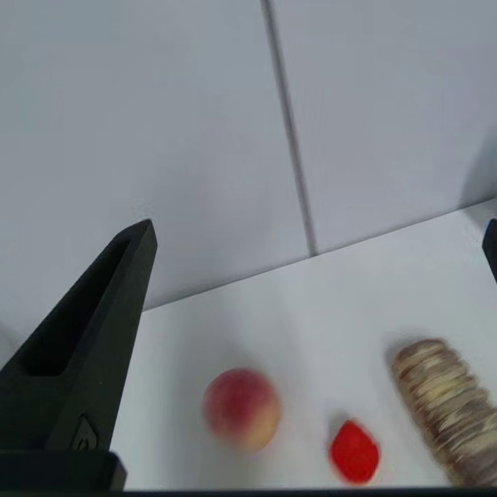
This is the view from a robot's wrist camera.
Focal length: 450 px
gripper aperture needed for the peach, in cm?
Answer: 7.4cm.
